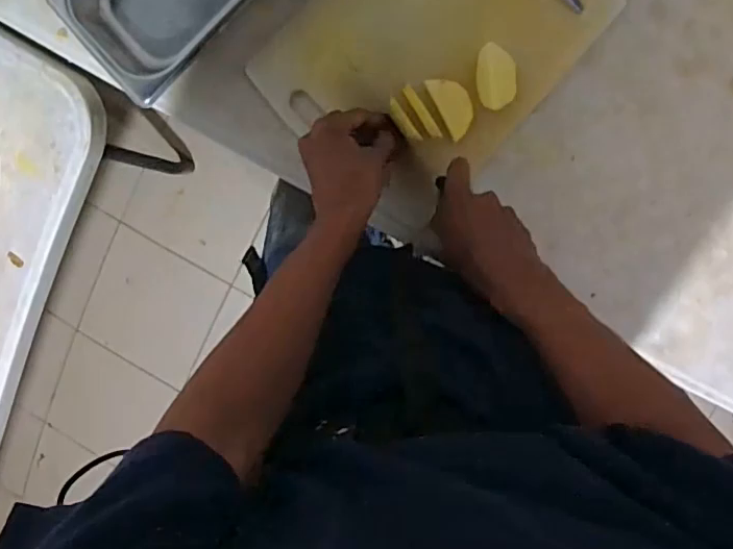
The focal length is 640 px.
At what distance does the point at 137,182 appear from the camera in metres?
1.43

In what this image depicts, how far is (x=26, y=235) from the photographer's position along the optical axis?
0.67 metres

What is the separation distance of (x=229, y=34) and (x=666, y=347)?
0.59 metres

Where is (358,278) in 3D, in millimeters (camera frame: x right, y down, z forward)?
(-7, 4, 564)

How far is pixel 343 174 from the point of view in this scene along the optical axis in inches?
21.06

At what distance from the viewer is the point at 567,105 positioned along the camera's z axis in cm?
62.6

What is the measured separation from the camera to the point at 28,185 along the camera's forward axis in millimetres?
651

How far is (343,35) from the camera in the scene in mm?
616

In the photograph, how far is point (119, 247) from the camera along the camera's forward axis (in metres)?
1.45

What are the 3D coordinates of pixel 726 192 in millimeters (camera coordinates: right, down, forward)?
(402, -82, 635)

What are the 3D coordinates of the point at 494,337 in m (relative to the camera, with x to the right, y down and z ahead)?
(0.097, 0.049, 0.485)

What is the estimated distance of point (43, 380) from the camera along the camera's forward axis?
1.50 m

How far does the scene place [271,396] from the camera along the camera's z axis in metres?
0.43
